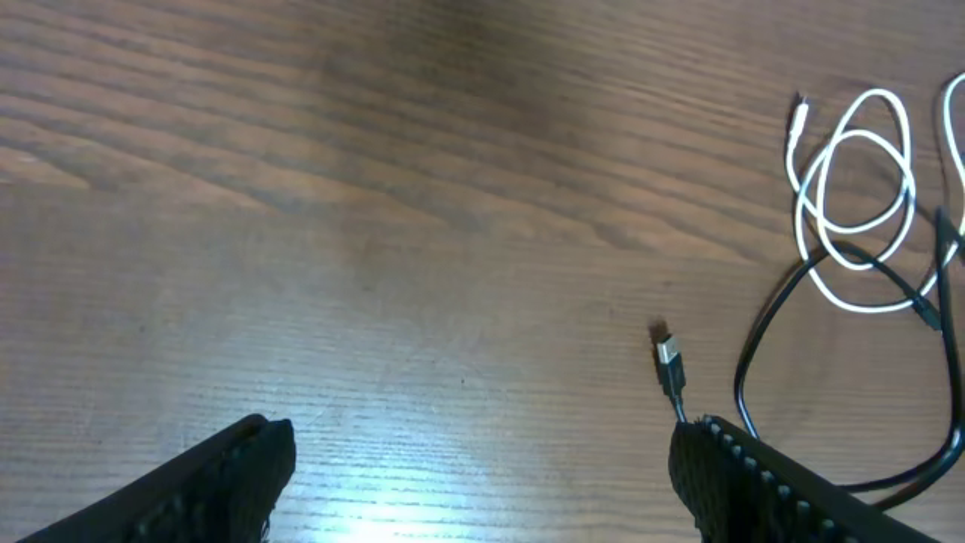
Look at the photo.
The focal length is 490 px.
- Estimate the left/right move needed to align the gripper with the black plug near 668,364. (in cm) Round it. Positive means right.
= 10
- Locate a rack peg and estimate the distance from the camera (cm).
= no rack peg visible
